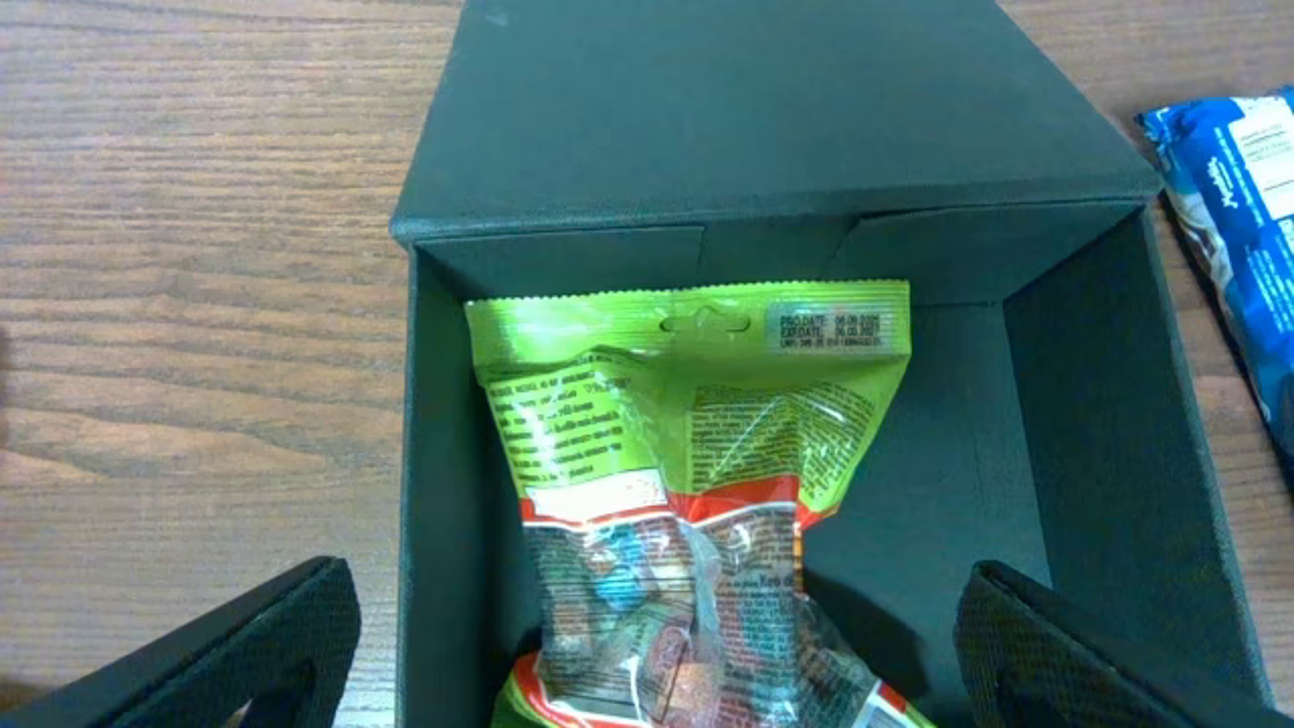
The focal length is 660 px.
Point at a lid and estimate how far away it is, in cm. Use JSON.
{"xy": [635, 112], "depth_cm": 19.8}
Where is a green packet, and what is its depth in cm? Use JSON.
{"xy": [690, 403], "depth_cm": 19.7}
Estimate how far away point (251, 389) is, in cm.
24.4
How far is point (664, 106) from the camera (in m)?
0.199
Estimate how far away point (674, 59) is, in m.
0.218
